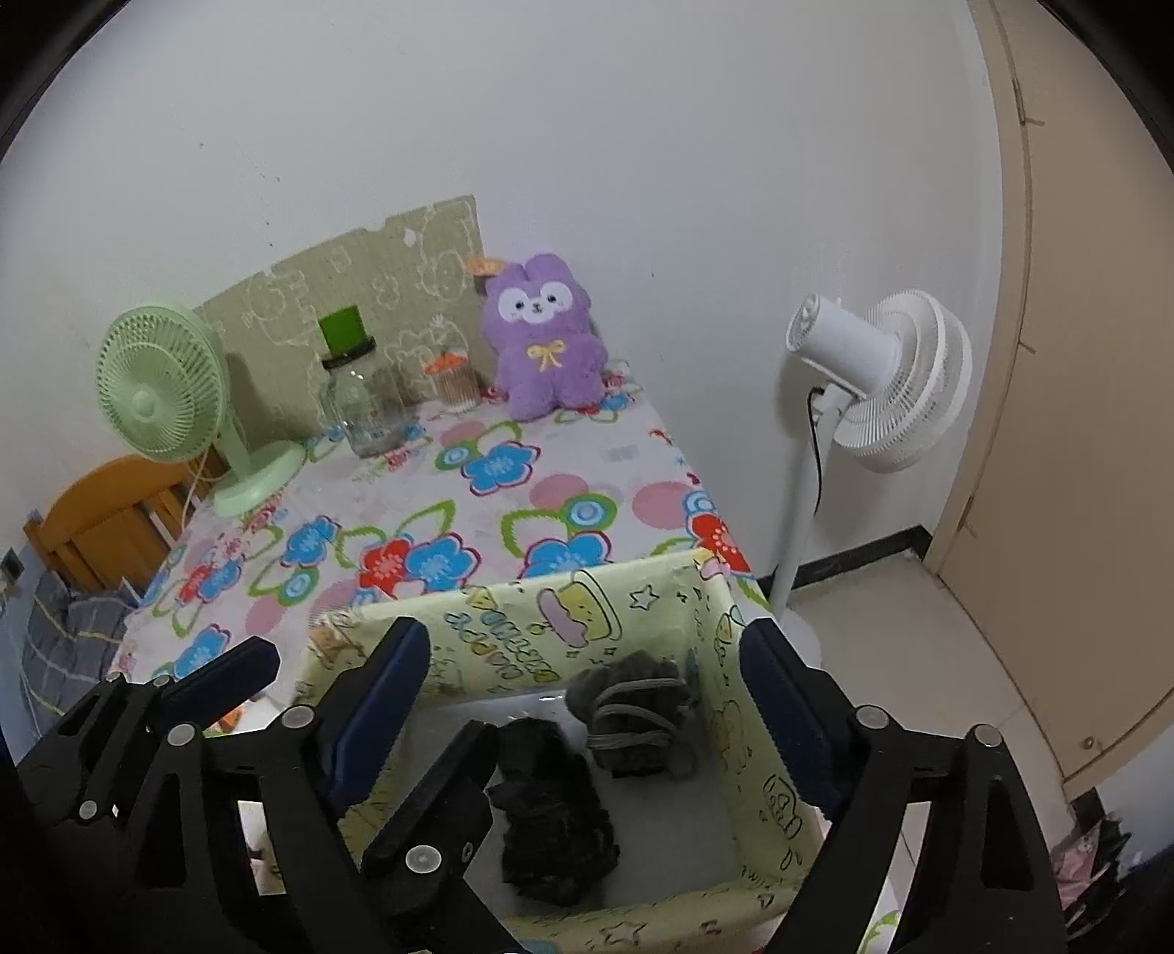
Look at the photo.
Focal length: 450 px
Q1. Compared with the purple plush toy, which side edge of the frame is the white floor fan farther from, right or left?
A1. left

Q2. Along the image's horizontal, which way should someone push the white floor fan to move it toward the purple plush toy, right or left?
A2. left

